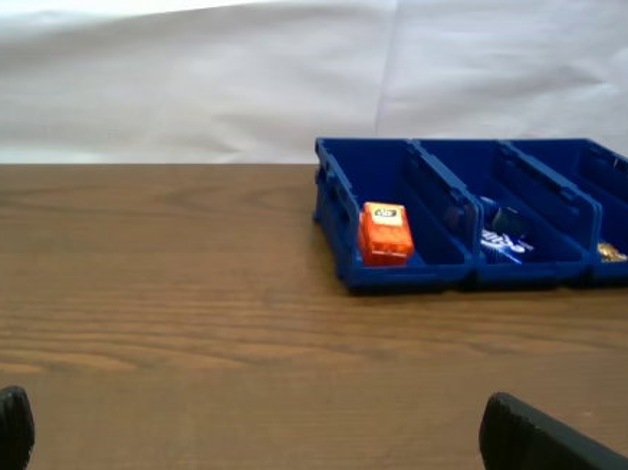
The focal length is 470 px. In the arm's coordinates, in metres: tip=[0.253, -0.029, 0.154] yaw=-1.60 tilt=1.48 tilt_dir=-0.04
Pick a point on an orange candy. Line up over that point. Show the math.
Orange candy: at (385, 235)
Where the gripper would land: below the picture
Offset right in the picture ≈ 0.103 m
Offset up in the picture ≈ 0.275 m
Picture right, in the arm's axes = (cos(yaw), sin(yaw)) = (cos(-1.60), sin(-1.60)) = (-0.029, -1.000)
Picture up, in the arm's axes = (-sin(yaw), cos(yaw)) = (1.000, -0.029)
Move = offset right × picture right + offset up × picture up = 0.103 × (-0.029, -1.000) + 0.275 × (1.000, -0.029) = (0.272, -0.111) m
Target = tip + move = (0.253, -0.029) + (0.272, -0.111) = (0.525, -0.140) m
Length of the move = √(0.272² + (-0.111)²) = 0.294 m
Lined up before the move (within 0.02 m)? 0.294 ≥ 0.02, so no
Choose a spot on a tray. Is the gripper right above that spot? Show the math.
Tray: at (451, 255)
Where the gripper would land: below the picture
Offset right in the picture ≈ 0.157 m
Offset up in the picture ≈ 0.268 m
Picture right, in the arm's axes = (cos(yaw), sin(yaw)) = (cos(-1.60), sin(-1.60)) = (-0.029, -1.000)
Picture up, in the arm's axes = (-sin(yaw), cos(yaw)) = (1.000, -0.029)
Move = offset right × picture right + offset up × picture up = 0.157 × (-0.029, -1.000) + 0.268 × (1.000, -0.029) = (0.263, -0.165) m
Target = tip + move = (0.253, -0.029) + (0.263, -0.165) = (0.516, -0.194) m
Length of the move = √(0.263² + (-0.165)²) = 0.310 m
Lined up (within 0.02 m)? 0.310 ≥ 0.02, so no
